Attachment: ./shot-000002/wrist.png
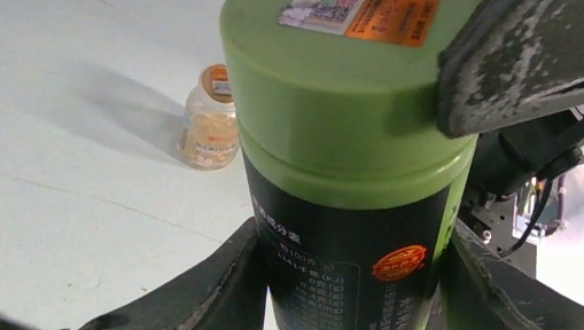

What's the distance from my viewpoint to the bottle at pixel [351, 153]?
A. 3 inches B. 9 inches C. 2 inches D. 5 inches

A

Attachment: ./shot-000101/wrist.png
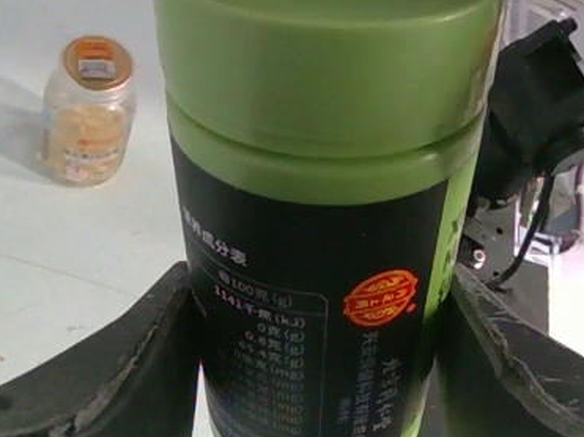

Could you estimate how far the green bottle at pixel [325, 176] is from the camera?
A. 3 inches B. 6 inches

A

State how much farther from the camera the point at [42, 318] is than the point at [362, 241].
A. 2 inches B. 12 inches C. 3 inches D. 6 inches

B

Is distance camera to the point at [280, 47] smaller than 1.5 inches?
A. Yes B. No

B

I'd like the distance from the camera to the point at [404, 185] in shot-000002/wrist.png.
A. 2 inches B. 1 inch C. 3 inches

C

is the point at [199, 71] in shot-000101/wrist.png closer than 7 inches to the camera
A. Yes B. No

A

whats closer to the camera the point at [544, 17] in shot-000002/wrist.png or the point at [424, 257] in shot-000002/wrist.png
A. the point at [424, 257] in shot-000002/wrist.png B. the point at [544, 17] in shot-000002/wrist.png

B

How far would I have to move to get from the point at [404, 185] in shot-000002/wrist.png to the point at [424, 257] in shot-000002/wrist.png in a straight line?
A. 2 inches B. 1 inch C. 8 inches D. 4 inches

B

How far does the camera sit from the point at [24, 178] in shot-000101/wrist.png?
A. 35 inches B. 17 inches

B

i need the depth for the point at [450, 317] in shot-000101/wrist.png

5 inches

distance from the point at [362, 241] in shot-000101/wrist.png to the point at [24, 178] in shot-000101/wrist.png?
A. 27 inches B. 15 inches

B

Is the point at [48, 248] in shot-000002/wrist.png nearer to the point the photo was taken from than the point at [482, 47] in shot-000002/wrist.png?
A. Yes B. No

B

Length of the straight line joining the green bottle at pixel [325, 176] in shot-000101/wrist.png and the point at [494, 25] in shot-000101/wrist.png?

1 inch

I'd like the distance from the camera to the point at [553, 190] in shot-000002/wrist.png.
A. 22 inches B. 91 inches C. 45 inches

A

